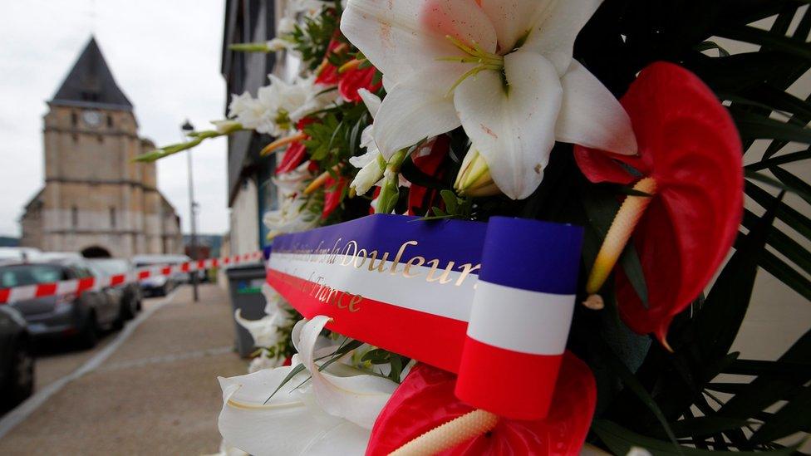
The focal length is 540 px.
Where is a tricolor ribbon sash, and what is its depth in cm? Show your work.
Pixel: (444, 296)
Endpoints: (270, 254), (567, 326)
Size in the image = sqrt((567 - 270)**2 + (326 - 254)**2) = 306 px
Physical size ~ 31.2 cm
Distance from the camera = focal length * physical size / size in the image = 540 * 31.2 / 306 = 55.1 cm
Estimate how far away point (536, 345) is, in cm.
44.9
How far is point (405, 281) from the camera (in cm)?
61.2
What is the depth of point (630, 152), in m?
0.499
